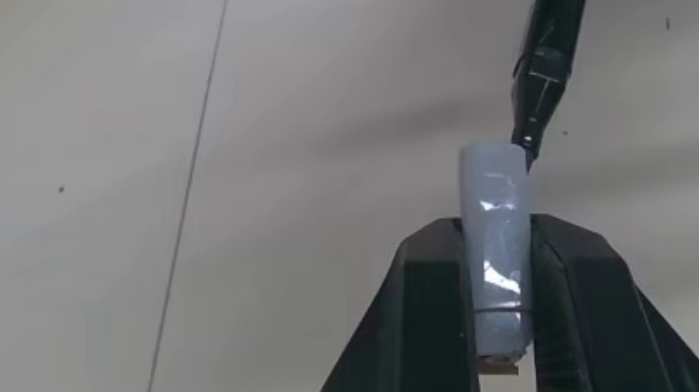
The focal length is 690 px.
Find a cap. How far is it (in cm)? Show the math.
Position in the image: (495, 229)
Edge pixels: (491, 142), (502, 367)
Span in the image = sqrt((502 - 491)**2 + (367 - 142)**2) = 225 px
Physical span ~ 3.2 cm
Distance from the camera = focal length * physical span / span in the image = 690 * 3.2 / 225 = 9.8 cm
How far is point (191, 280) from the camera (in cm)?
26.7
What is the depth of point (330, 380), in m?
0.070
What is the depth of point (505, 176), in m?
0.098
